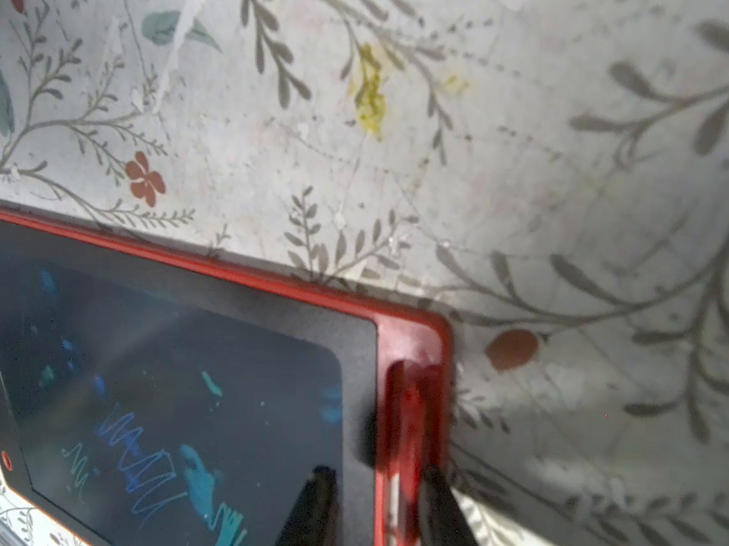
- What is the current distance between the fingertips and the tablet @ 175,376? (Unit: m) Leave out the unit.
= 0.070
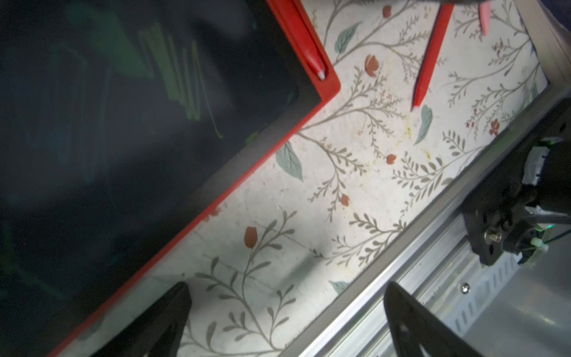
- What is the current distance between the fingertips and the red stylus @ 445,12? (Unit: m) Leave out the unit.
= 0.194
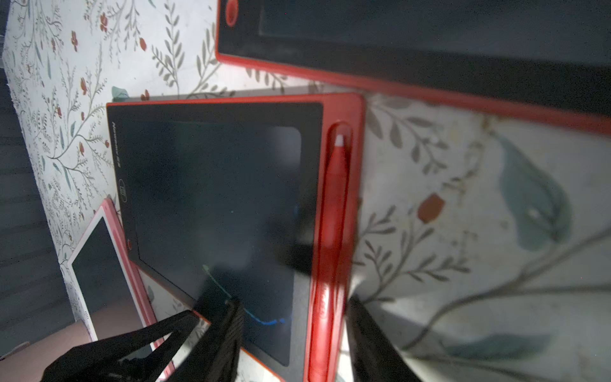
- What is the current distance between the fingertips and the tablet @ 219,165? (Unit: m) Leave out the unit.
= 0.079
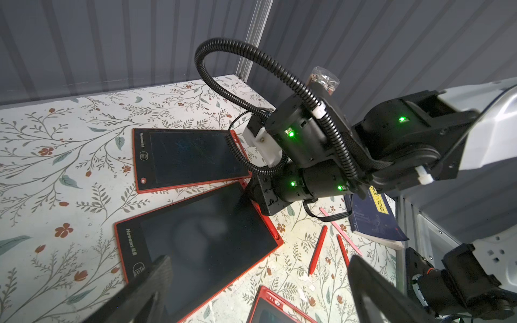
- What is the current distance between the fingertips and the red stylus @ 325,228? (Unit: m) Leave out the unit.
= 0.335
